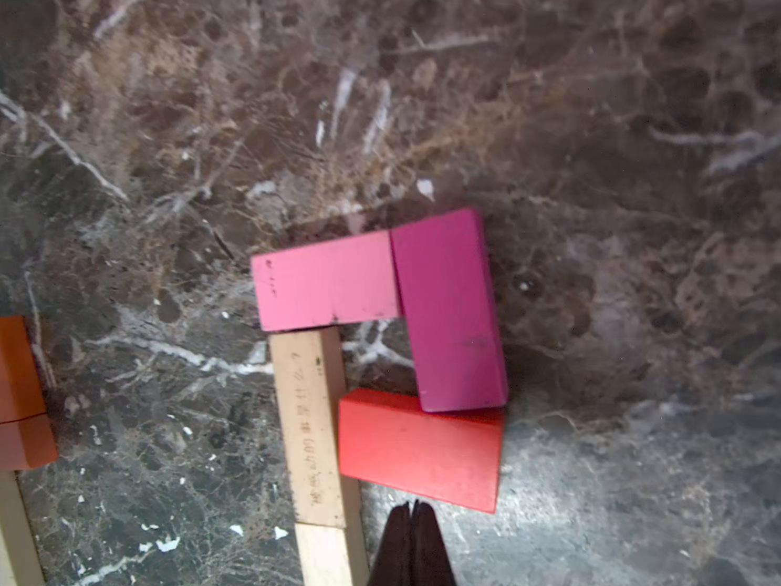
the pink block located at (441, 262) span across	2.9 cm
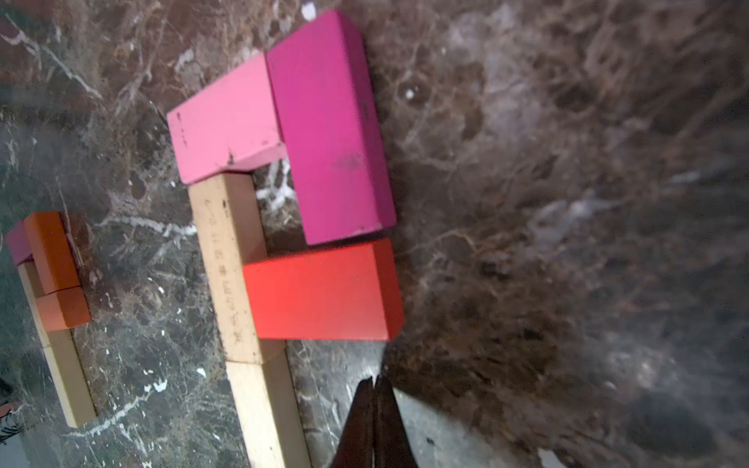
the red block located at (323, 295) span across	2.9 cm
